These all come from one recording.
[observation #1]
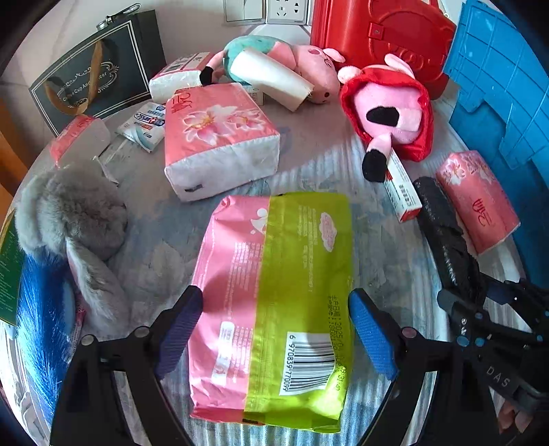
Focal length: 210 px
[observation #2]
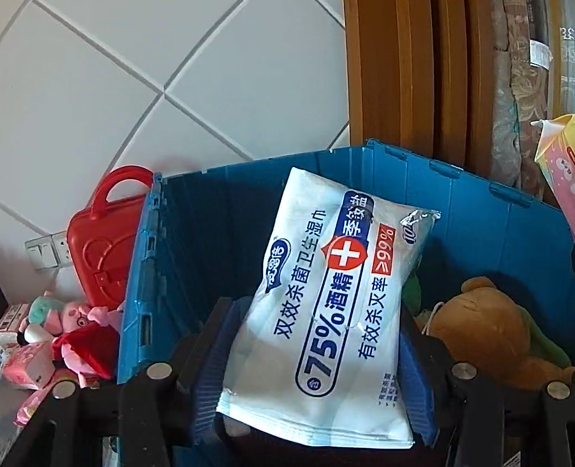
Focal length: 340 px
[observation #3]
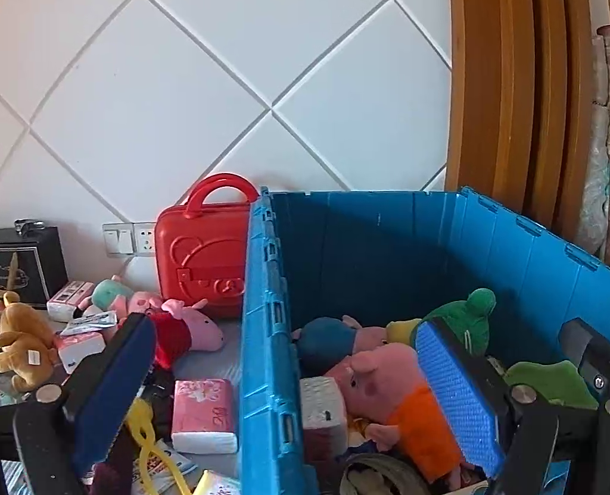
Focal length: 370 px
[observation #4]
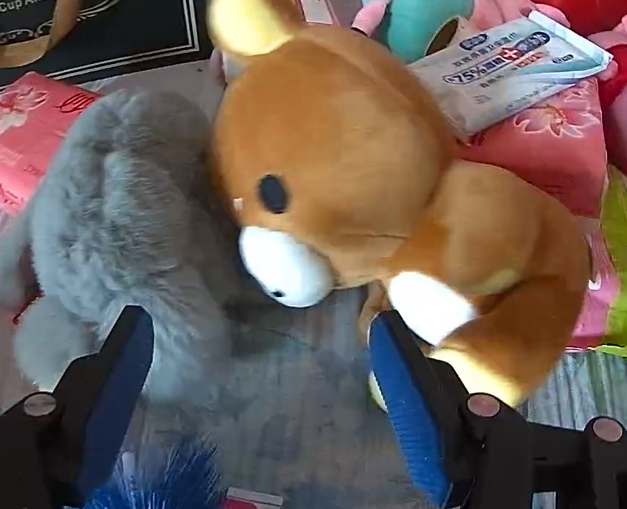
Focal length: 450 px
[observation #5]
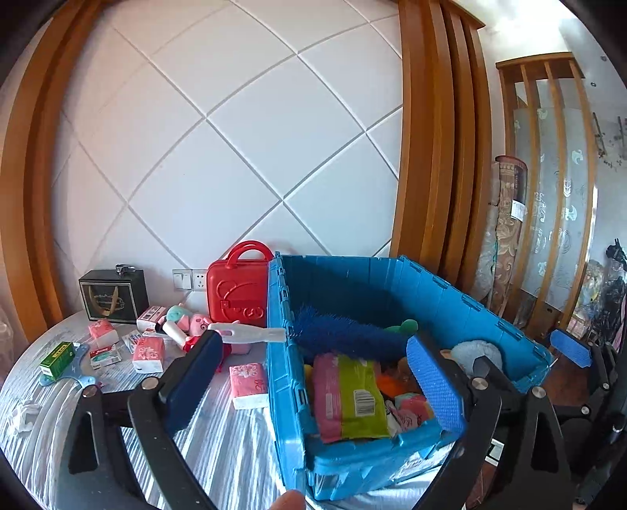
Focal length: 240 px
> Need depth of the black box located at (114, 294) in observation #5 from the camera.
62.0 cm from the camera.
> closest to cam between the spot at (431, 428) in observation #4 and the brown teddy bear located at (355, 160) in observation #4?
The spot at (431, 428) in observation #4.
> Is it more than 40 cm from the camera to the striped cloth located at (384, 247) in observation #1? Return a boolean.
False
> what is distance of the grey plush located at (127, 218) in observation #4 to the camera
Looks like 14.8 cm.
